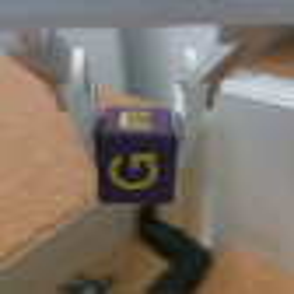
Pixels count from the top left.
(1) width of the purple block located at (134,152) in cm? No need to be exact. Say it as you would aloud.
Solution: Four centimetres.
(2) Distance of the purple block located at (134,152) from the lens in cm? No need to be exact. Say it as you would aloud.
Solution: Seventeen centimetres.
